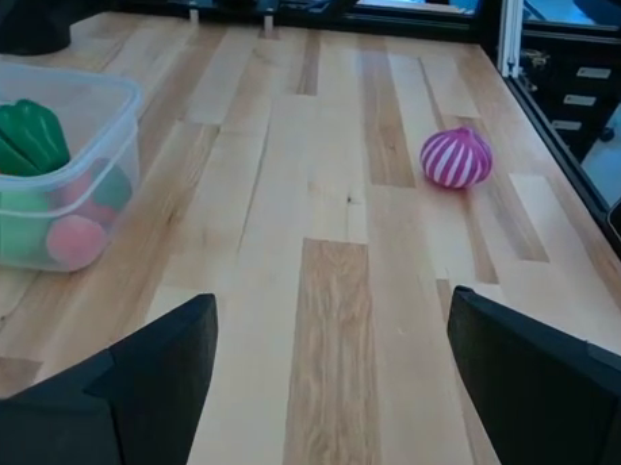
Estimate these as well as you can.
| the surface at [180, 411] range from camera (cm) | 8 |
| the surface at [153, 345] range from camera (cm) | 7 |
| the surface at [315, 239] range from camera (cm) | 32 |
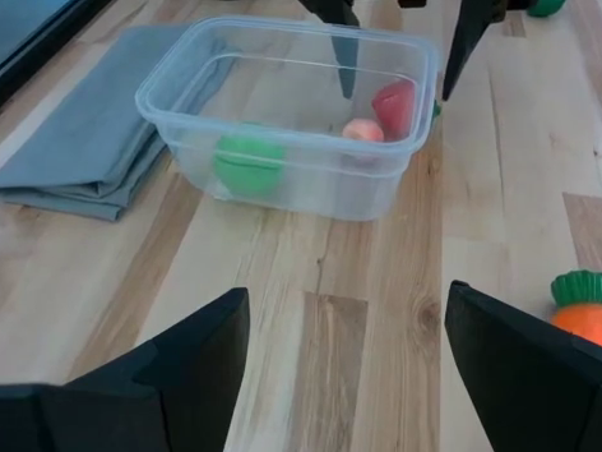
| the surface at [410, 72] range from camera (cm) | 29 |
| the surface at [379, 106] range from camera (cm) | 32 |
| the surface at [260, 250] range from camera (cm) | 28 |
